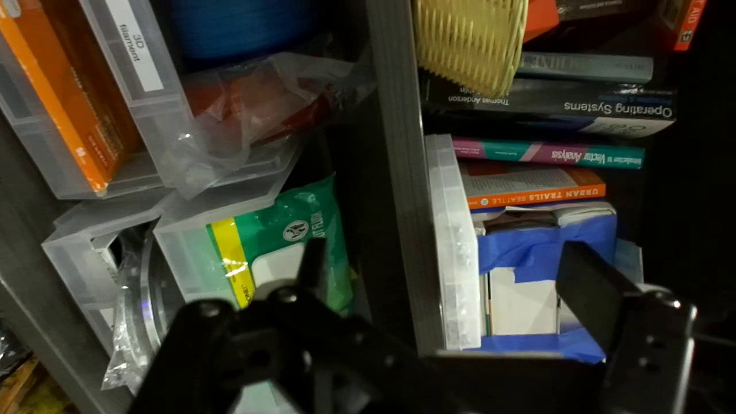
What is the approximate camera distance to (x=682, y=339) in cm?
9.3

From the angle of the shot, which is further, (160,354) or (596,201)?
(596,201)

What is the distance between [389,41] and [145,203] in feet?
1.00

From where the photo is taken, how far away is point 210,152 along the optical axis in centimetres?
39.1

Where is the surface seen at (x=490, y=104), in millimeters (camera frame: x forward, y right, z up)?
(435, 125, 105)

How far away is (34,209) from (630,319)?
49.8cm

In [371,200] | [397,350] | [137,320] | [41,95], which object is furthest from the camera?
[371,200]

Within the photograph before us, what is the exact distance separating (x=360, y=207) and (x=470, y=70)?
0.27 metres

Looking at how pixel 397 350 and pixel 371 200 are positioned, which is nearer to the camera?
pixel 397 350

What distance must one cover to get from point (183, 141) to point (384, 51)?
0.731 ft

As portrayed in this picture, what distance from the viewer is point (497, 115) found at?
1.470 ft

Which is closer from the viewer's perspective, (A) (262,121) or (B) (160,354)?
(B) (160,354)

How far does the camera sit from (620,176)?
63.4 centimetres

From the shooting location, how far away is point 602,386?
76 mm

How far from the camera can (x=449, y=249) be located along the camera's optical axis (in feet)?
0.90

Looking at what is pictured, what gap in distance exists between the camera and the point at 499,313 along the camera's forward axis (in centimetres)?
47.4

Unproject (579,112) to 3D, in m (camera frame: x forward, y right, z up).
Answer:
(0.423, 0.211, 0.095)

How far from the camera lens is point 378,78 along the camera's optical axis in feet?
0.86

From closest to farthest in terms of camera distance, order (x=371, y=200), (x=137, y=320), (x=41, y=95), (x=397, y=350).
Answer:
(x=397, y=350) < (x=41, y=95) < (x=137, y=320) < (x=371, y=200)

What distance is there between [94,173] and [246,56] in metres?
0.18

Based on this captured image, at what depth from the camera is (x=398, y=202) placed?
0.997ft

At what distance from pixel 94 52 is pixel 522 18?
0.42 metres

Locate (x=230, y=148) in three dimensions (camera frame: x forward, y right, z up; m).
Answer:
(0.390, -0.127, 0.055)
